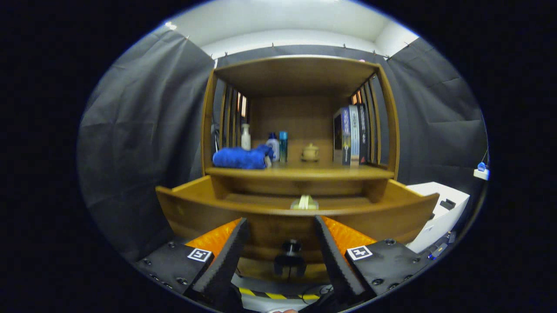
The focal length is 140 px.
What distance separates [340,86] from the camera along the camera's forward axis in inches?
19.97

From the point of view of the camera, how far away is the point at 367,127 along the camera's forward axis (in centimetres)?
46.3

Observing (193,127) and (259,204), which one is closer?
(259,204)

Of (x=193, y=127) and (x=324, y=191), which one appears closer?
(x=324, y=191)

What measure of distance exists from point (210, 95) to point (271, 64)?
0.765 feet

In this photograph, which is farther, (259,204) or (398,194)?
(259,204)

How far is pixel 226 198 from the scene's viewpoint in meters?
0.471

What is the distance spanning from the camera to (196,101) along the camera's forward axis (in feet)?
3.199

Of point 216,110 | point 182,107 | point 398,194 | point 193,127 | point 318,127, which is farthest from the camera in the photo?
point 216,110

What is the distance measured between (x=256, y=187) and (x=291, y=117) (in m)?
0.429

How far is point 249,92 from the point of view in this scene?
601 millimetres

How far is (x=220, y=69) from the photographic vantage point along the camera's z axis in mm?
360

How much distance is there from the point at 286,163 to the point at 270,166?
0.112 metres

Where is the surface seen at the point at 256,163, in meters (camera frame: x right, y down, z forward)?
(-0.073, 0.004, 0.397)

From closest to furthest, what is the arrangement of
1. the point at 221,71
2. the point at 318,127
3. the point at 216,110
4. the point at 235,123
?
the point at 221,71, the point at 235,123, the point at 318,127, the point at 216,110

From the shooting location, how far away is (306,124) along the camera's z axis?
0.684 metres

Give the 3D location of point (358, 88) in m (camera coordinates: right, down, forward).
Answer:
(0.343, -0.381, 0.483)

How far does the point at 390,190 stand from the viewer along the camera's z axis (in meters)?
0.293

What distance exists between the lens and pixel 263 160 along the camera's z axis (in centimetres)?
40.4

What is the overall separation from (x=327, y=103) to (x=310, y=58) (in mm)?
364

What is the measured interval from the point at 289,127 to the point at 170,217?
0.653 m

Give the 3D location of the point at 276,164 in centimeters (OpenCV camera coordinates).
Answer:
(-1.8, 1.1, 51.4)

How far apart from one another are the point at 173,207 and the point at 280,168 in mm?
318
